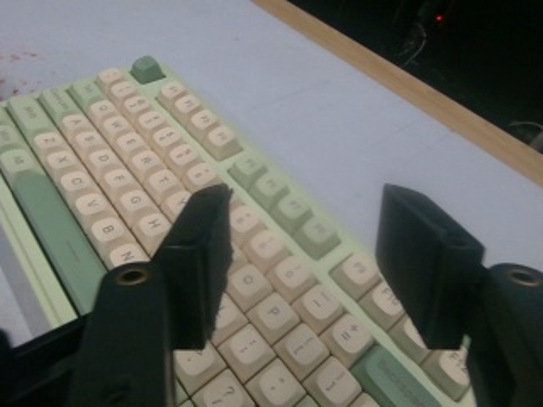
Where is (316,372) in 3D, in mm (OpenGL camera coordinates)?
(18, -69, -148)

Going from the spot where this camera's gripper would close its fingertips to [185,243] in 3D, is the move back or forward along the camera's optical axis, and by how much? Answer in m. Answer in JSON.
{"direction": "back", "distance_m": 0.037}

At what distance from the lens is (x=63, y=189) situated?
0.187 metres

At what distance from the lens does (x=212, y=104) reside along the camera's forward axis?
12.12 inches

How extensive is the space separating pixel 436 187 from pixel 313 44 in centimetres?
22.8

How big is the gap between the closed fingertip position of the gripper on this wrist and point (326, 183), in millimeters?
163

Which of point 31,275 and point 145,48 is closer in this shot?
point 31,275

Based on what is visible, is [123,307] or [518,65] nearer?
[123,307]

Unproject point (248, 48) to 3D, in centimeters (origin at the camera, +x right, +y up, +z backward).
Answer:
(-2.4, 16.3, -38.3)

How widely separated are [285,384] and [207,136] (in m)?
0.145

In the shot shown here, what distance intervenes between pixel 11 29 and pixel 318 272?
35.1 cm

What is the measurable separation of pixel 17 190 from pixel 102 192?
1.58 inches

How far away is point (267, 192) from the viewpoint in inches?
7.87

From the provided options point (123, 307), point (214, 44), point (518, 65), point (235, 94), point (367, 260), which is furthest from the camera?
point (518, 65)

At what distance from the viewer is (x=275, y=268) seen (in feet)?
0.567

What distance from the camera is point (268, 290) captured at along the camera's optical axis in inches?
6.62

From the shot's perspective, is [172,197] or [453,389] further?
[172,197]

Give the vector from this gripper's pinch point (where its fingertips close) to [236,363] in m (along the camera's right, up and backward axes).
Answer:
(-0.023, -0.061, -0.036)

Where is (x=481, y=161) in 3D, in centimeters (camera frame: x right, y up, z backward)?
(18.5, 3.7, -32.2)

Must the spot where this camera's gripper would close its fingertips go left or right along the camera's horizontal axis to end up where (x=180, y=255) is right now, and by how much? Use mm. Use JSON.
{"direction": "left", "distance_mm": 27}

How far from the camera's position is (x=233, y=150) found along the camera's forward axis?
223 mm

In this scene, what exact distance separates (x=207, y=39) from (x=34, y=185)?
0.259 m

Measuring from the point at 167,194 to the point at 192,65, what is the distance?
193 millimetres

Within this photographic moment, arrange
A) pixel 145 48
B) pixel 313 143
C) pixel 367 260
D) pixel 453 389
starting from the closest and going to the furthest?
pixel 453 389
pixel 367 260
pixel 313 143
pixel 145 48

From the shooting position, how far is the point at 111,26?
36.3 cm

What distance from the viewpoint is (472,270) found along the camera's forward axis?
0.070 metres

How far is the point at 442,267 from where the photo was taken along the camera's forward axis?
0.235 feet
